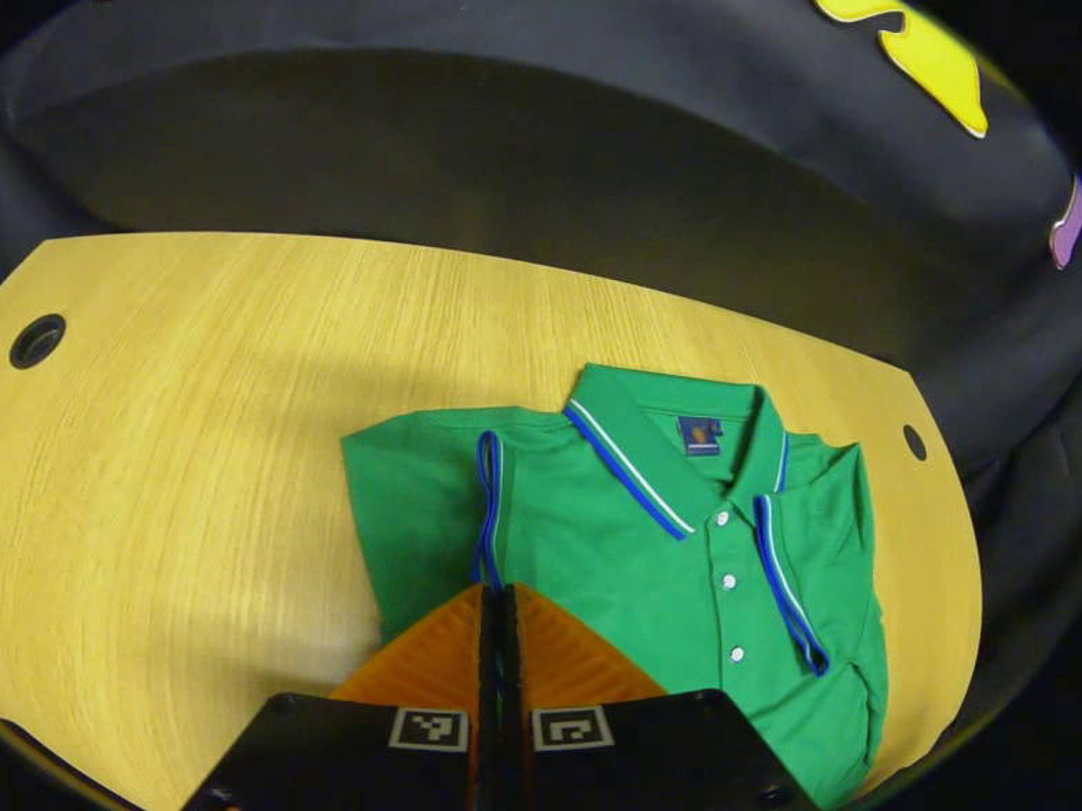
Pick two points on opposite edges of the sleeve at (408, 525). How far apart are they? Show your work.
Real size ≈ 5.9 cm
Opposite edges: (358, 533), (485, 515)
Size in pixels = √((485 − 358)² + (533 − 515)²) = 128 px
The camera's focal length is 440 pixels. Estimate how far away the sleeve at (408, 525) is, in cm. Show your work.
Depth = focal length × real size ÷ size in pixels = 440 × 5.9 ÷ 128 = 20.3 cm
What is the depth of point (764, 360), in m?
0.311
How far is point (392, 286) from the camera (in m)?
0.268
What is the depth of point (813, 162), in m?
0.187
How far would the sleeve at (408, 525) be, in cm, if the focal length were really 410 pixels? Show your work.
Depth = focal length × real size ÷ size in pixels = 410 × 5.9 ÷ 128 = 18.9 cm
